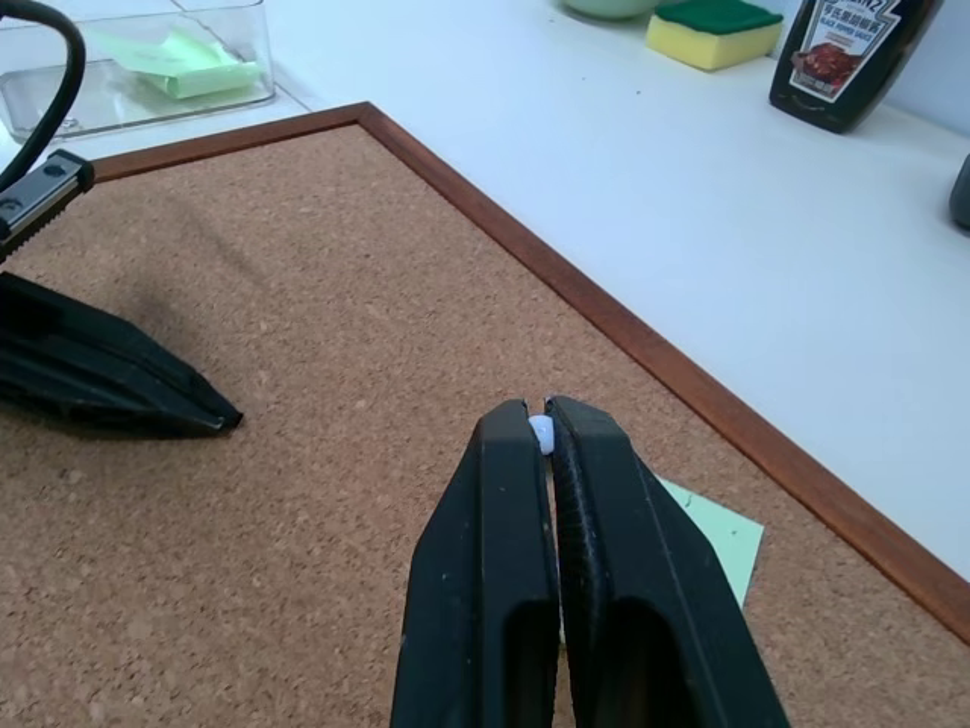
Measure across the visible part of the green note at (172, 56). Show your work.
Real span ~ 3.7 cm
Opposite edges: (162, 90), (180, 31)
Apparent span = sqrt((180 - 162)**2 + (90 - 31)**2) = 62 px
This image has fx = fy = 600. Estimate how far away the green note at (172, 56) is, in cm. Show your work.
Depth = focal length * real span / apparent span = 600 * 3.7 / 62 = 35.8 cm
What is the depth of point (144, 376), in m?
0.172
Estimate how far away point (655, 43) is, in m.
0.495
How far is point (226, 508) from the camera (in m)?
0.169
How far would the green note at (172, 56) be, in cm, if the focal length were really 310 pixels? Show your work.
Depth = focal length * real span / apparent span = 310 * 3.7 / 62 = 18.5 cm
